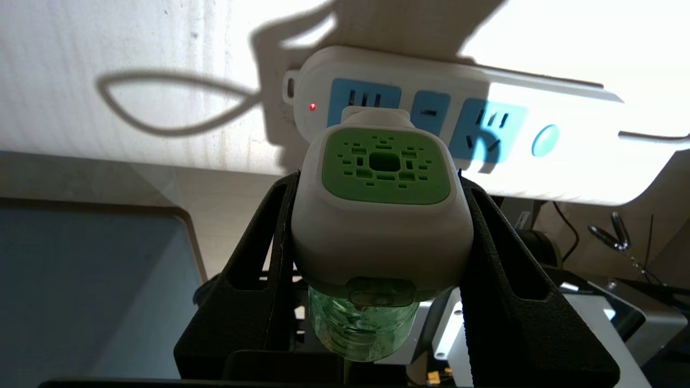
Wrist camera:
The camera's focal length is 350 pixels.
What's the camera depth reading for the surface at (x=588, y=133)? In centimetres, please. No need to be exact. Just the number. 18
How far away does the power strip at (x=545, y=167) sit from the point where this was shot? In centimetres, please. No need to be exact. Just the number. 20
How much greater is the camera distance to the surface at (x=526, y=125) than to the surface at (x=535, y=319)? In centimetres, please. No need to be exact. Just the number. 11
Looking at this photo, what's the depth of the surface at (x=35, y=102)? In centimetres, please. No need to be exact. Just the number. 21
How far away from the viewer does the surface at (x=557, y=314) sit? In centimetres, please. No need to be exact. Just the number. 7
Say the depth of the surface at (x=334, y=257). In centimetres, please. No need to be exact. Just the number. 9
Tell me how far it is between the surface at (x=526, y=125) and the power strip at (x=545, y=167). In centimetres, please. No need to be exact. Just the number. 3
